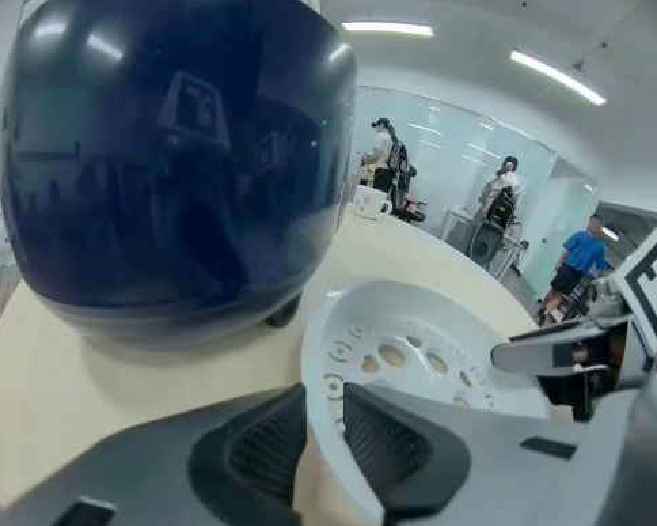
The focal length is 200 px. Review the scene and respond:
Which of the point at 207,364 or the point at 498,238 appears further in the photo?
the point at 498,238

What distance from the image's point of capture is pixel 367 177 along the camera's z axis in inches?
114.35

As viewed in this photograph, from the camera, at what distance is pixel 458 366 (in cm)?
15.5

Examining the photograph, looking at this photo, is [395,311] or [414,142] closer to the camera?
[395,311]

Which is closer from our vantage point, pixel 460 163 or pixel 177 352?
pixel 177 352

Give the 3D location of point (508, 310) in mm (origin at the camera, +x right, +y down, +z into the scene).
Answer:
(386, 92, 351)

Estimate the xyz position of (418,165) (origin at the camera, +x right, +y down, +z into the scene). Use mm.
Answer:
(1566, -1723, 3293)

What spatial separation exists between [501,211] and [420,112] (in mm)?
2348

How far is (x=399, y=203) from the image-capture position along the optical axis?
2.700 metres

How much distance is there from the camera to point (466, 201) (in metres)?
3.096

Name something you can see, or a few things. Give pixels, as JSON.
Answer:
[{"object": "tray", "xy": [409, 337]}]

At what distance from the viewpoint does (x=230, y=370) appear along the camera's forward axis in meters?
0.139

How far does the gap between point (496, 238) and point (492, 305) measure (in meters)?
2.171

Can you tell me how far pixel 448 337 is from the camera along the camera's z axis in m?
0.173

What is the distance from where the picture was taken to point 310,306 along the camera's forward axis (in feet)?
0.746

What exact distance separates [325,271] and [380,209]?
0.420 metres

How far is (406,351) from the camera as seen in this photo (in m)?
0.156

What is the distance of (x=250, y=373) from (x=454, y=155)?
13.249ft
